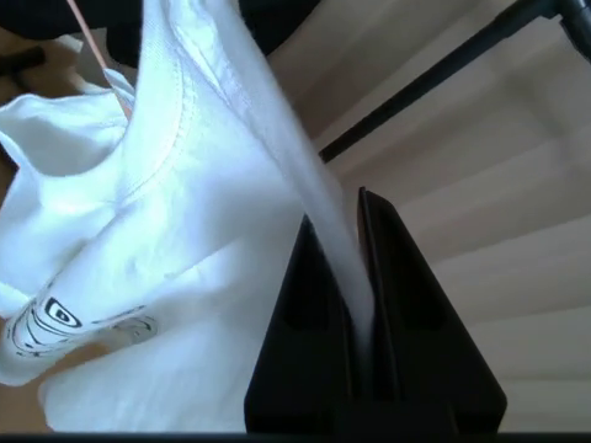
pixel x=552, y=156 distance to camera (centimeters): 60.9
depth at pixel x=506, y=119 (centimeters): 64.9
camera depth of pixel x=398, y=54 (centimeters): 73.8
